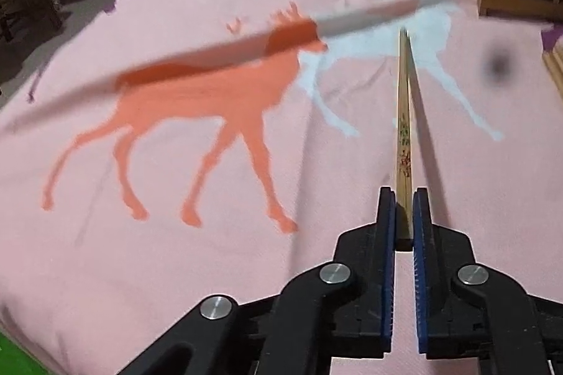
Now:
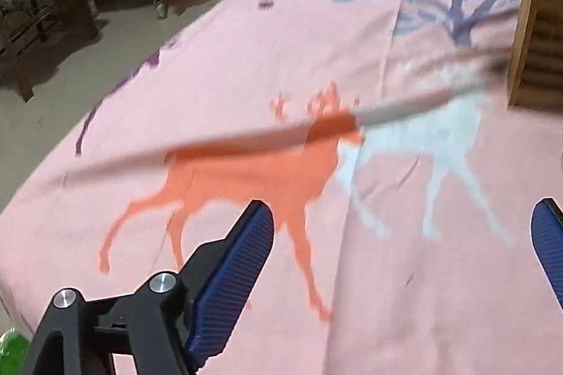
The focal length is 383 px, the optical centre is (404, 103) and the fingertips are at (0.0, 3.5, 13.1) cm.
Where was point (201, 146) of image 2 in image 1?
[152, 67]
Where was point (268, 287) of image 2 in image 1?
[221, 201]
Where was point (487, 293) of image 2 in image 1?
[478, 187]
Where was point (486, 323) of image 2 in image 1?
[479, 212]
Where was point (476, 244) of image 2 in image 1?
[458, 137]
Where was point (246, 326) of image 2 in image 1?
[195, 246]
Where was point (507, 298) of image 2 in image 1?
[500, 188]
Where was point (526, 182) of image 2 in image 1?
[507, 78]
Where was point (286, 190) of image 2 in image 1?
[242, 100]
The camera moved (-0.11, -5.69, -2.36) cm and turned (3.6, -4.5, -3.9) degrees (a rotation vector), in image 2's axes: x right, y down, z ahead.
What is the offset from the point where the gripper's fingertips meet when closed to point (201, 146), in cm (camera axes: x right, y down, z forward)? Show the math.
Same point in image 1: (152, 67)
Lens distortion: too large to triangulate
Estimated depth ≈ 27.8 cm
Right of the camera ≈ -16.5 cm
Down from the camera ≈ 3.4 cm
From the fingertips = (right, down, depth) − fingertips = (-16.5, 3.4, 27.8) − (0.0, 3.5, 13.1) = (-16.5, -0.1, 14.7) cm
Between the fingers? no
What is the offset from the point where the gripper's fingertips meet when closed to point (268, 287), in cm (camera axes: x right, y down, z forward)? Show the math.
Same point in image 1: (221, 201)
Lens distortion: too large to triangulate
Estimated depth ≈ 20.4 cm
Right of the camera ≈ -8.3 cm
Down from the camera ≈ 11.2 cm
From the fingertips = (right, down, depth) − fingertips = (-8.3, 11.2, 20.4) − (0.0, 3.5, 13.1) = (-8.3, 7.7, 7.3) cm
Between the fingers? no
